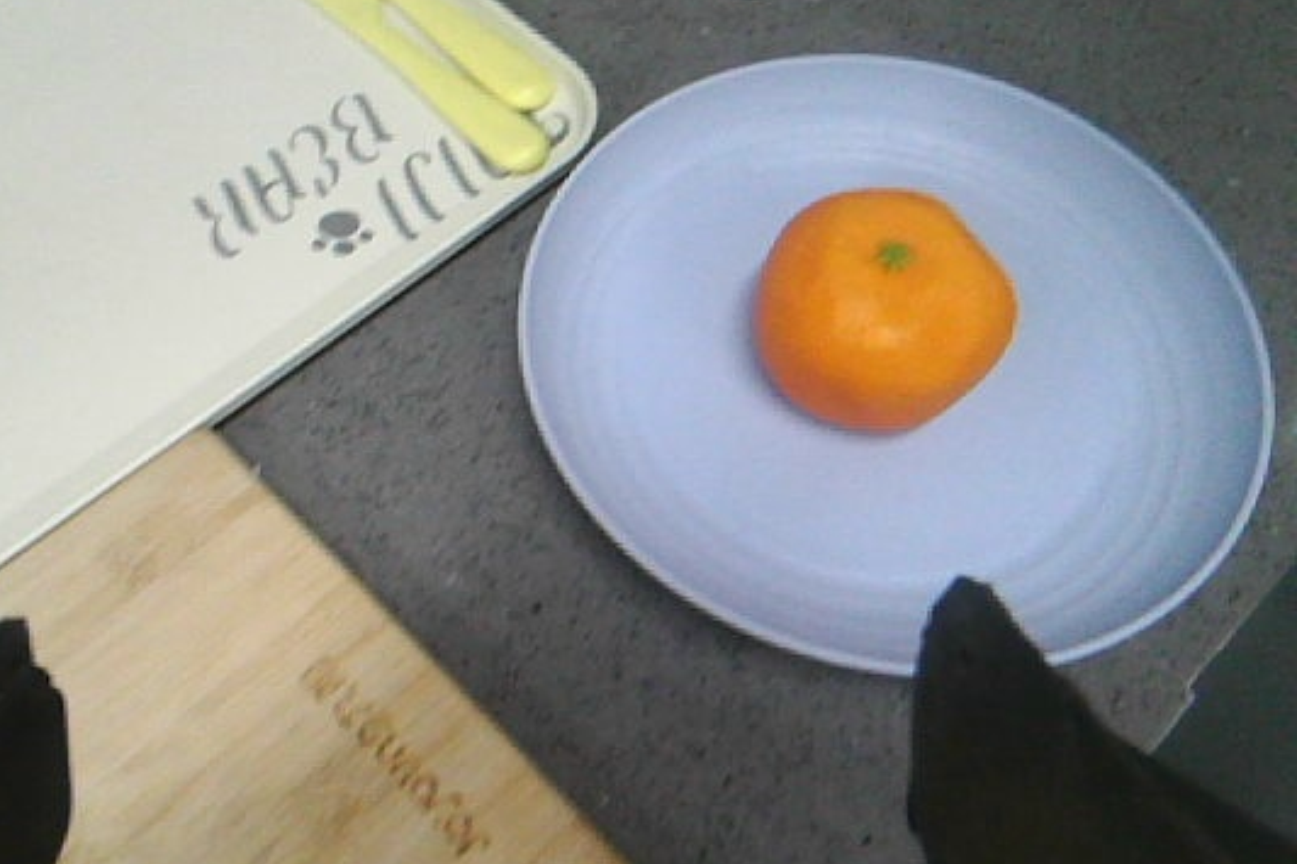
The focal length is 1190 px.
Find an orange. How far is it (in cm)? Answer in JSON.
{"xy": [884, 300], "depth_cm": 32.9}
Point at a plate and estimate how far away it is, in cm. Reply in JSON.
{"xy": [1088, 483], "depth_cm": 36.2}
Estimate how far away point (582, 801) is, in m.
0.324
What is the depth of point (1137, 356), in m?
0.379
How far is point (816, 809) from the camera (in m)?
0.323
